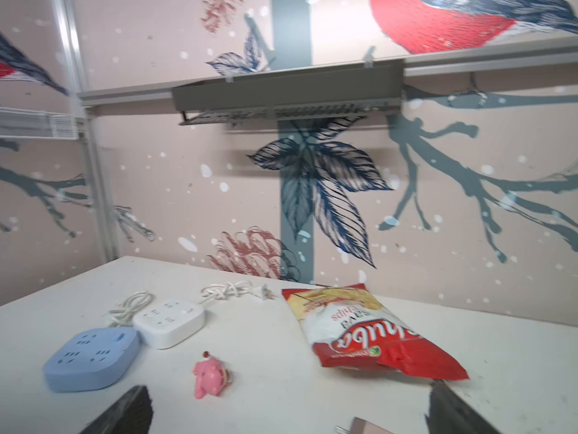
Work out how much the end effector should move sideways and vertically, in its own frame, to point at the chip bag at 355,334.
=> The gripper should go 9.4 cm right and 19.5 cm down.
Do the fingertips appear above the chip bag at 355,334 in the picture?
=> No.
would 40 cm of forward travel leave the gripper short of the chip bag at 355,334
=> No.
